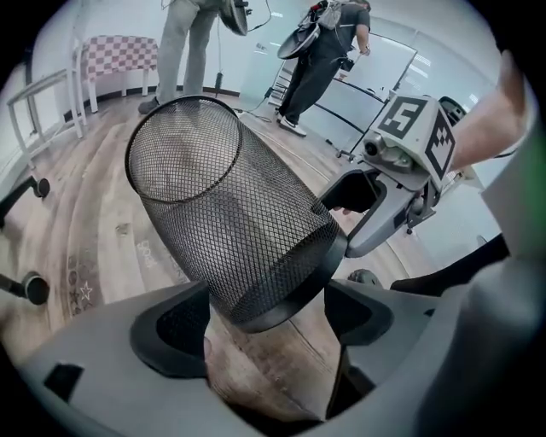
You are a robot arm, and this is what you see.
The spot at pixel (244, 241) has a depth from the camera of 8.5 centimeters.
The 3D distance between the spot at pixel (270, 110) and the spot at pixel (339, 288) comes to 240.5 centimeters.
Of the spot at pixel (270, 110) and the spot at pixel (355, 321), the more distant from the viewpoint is the spot at pixel (270, 110).
